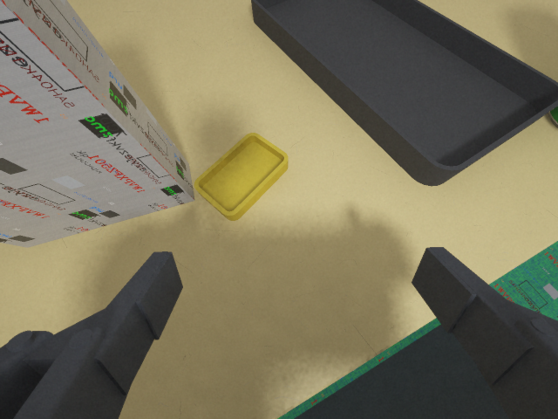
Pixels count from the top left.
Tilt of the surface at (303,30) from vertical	90°
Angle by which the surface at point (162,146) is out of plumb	0°
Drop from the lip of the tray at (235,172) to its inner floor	0.8 cm
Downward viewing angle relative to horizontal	68°
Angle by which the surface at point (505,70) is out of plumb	0°
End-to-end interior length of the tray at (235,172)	6.3 cm
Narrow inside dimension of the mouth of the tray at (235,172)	3.8 cm
